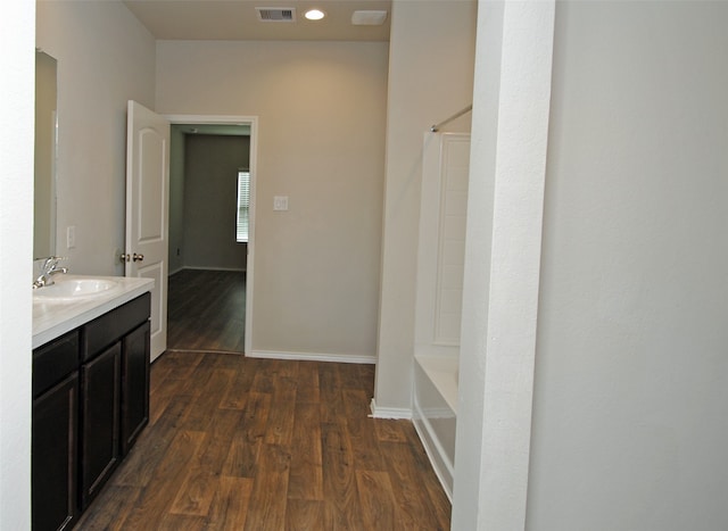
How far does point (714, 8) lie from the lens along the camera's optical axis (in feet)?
3.57

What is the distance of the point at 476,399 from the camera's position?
109cm

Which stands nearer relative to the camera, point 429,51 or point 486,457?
point 486,457

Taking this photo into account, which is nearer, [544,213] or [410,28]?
[544,213]

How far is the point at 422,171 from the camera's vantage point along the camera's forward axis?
3.12 meters

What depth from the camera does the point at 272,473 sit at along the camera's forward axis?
96.2 inches

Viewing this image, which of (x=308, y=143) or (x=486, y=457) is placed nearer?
(x=486, y=457)

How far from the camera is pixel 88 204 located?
10.4 feet

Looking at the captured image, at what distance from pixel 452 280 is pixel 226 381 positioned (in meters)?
1.82

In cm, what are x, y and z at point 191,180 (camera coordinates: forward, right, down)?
(953, -321, -159)

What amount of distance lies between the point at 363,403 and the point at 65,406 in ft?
6.65

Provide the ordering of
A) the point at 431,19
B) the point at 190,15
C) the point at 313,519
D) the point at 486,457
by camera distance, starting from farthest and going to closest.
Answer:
the point at 190,15 > the point at 431,19 > the point at 313,519 > the point at 486,457

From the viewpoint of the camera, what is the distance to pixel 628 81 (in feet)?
3.56

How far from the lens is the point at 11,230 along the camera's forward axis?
89cm

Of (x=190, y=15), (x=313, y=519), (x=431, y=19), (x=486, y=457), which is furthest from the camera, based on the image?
(x=190, y=15)

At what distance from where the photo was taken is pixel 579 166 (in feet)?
3.55

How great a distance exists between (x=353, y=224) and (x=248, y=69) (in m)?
1.54

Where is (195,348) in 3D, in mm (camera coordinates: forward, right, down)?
(4527, -1495, 735)

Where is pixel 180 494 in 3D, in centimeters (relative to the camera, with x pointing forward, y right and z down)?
(223, -80, 100)

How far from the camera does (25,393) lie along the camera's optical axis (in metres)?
0.95

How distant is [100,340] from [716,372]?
6.73 feet

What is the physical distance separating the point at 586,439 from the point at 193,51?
422 cm

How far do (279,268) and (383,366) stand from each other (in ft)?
5.01
